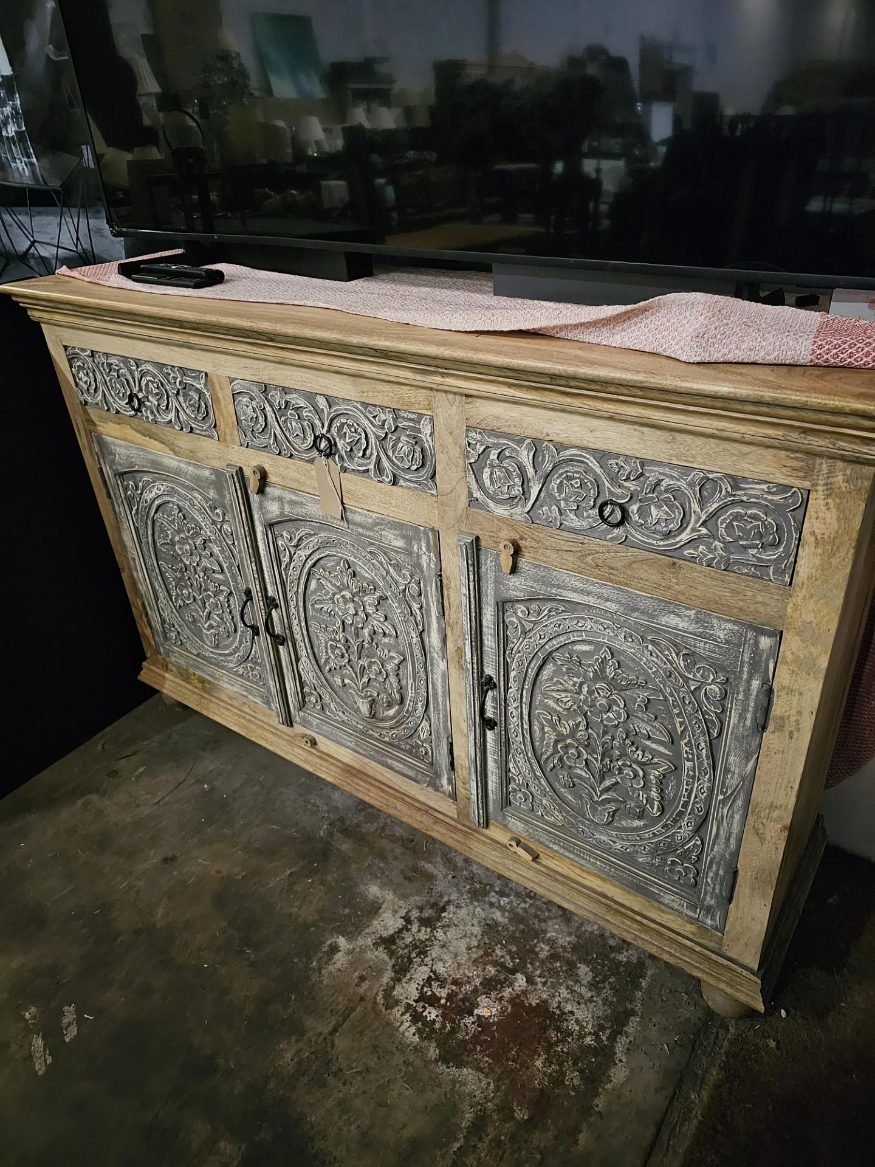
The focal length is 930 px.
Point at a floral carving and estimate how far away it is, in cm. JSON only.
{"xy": [644, 499], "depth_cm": 105.8}
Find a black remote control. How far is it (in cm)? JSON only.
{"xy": [171, 273], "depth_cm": 145.7}
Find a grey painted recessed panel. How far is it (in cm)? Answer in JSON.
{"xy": [620, 729], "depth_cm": 122.6}
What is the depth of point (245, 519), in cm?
147.6
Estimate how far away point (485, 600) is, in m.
1.255
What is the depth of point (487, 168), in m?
1.209
